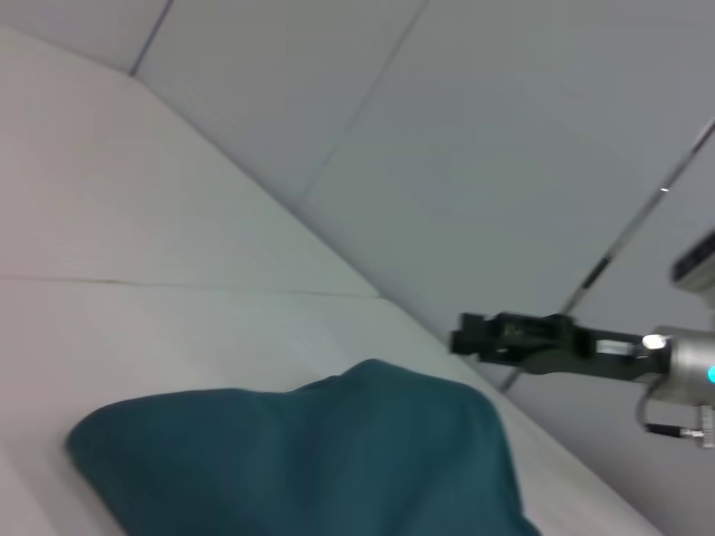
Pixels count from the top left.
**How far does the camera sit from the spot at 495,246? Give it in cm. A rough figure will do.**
86

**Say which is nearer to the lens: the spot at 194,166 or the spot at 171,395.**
spot at 171,395

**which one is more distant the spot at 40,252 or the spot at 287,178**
spot at 287,178

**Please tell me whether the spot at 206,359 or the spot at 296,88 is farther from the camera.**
spot at 296,88

